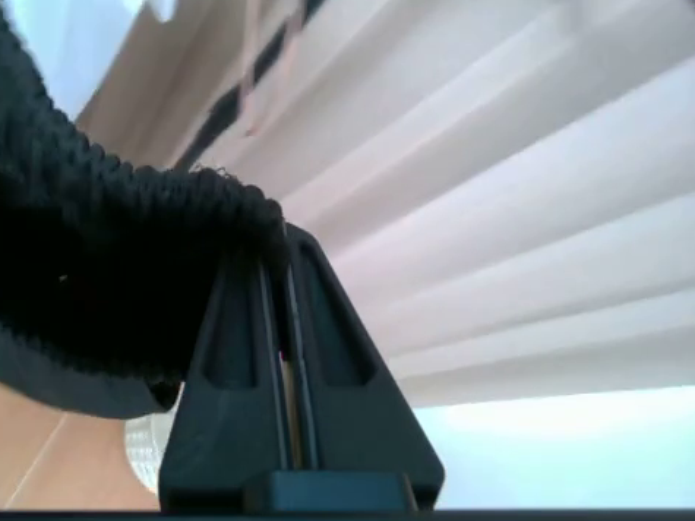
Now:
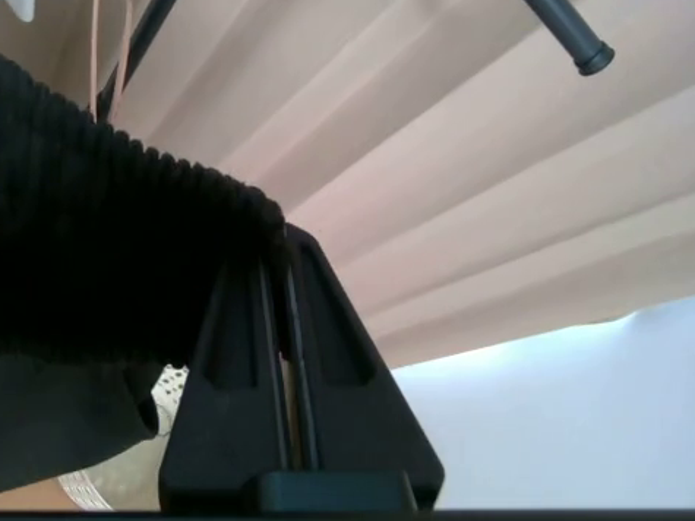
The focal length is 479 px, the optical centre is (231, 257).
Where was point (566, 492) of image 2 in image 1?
out of view
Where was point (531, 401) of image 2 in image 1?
[639, 460]
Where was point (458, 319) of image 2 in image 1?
[559, 359]
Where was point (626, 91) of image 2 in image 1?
out of view
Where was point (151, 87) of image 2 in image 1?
[269, 89]
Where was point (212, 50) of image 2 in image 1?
[335, 56]
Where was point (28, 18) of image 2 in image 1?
[165, 18]
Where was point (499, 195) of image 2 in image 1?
[629, 228]
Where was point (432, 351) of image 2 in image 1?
[523, 389]
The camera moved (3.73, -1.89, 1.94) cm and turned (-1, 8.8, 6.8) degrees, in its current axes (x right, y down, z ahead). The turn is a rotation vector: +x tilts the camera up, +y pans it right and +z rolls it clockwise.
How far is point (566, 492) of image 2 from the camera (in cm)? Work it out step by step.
Match in image 1: out of view, so can't triangulate
Depth by eye ~ 82.5 cm
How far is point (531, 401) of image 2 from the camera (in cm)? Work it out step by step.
Match in image 1: (639, 460)
Lens distortion: too large to triangulate
Depth by eye ~ 94.2 cm
